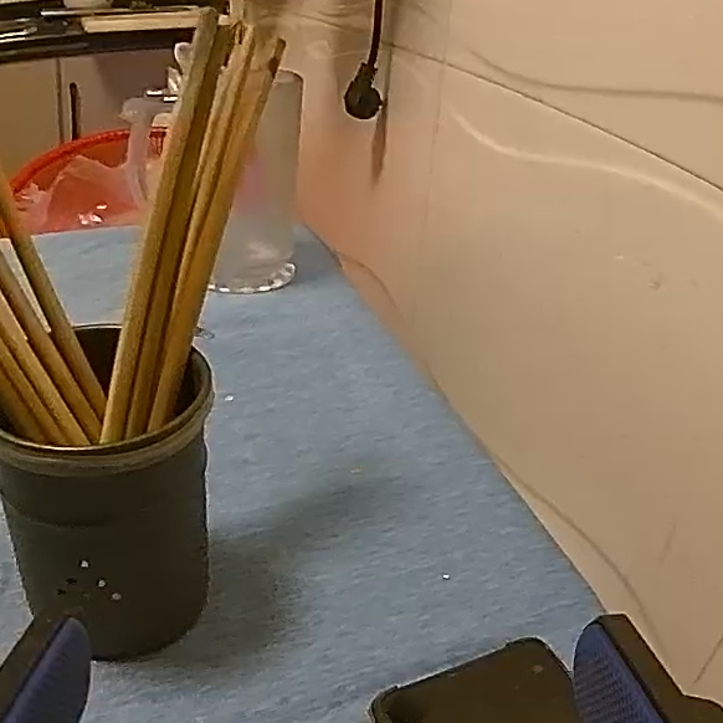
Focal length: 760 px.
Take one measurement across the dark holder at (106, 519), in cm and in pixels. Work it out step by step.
Real size ≈ 6.8 cm
Edges: (8, 525), (206, 496)
Apparent size = √((206 - 8)² + (525 - 496)²) = 200 px
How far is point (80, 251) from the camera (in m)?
0.574
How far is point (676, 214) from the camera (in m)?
0.366
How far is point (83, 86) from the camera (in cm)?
133.8
